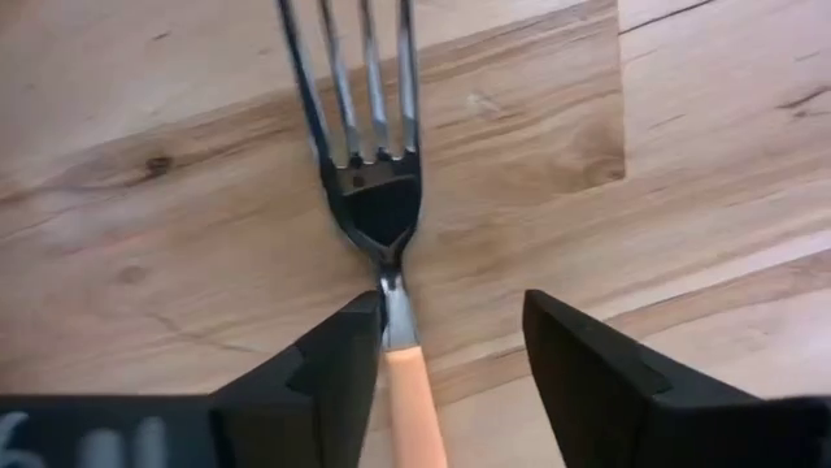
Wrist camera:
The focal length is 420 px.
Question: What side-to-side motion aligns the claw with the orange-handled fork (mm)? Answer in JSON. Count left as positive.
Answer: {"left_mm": 21}

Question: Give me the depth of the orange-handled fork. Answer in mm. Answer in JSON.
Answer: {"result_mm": 102}

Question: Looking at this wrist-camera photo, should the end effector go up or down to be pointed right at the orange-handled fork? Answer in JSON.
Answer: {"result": "up"}

